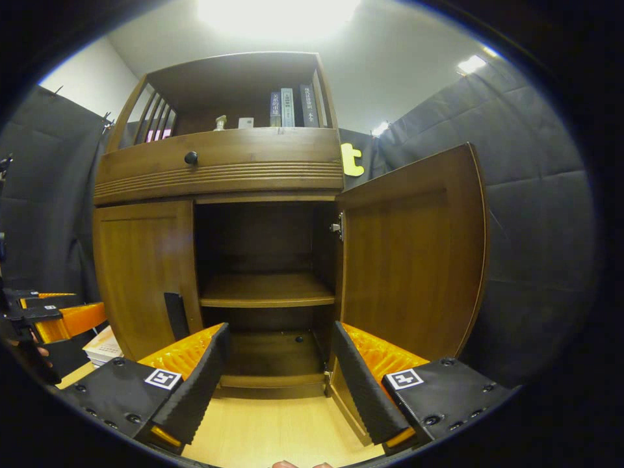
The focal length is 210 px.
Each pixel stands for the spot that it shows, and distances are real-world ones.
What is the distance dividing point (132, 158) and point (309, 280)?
55.9cm

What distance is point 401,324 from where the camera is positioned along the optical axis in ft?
0.667

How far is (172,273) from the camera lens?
0.316m

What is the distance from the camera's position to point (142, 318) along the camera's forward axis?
11.70 inches

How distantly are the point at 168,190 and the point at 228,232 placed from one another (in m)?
0.403

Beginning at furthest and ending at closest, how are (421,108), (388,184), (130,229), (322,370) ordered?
(421,108)
(322,370)
(130,229)
(388,184)

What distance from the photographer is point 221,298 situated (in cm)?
38.3

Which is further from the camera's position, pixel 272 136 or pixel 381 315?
pixel 272 136

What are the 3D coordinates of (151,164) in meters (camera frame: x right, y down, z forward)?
(-0.313, -0.163, 0.303)

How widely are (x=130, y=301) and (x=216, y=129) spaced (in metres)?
0.608

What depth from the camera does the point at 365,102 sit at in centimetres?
121.1

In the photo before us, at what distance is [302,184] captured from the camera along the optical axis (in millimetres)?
357

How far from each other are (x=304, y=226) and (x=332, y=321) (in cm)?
41.9

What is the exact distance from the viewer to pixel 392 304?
225 mm

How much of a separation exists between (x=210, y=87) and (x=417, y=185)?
804 mm

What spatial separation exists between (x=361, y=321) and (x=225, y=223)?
591 mm

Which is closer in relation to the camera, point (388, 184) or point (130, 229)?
point (388, 184)

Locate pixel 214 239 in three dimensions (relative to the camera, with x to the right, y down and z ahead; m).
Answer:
(-0.347, 0.022, 0.690)

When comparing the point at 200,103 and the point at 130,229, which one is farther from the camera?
the point at 200,103

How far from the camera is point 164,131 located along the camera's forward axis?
58.2 centimetres

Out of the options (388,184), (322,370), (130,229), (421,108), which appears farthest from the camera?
(421,108)

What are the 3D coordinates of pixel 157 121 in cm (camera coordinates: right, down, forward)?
(-54.9, -48.8, 50.5)

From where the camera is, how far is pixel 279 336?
0.689 metres
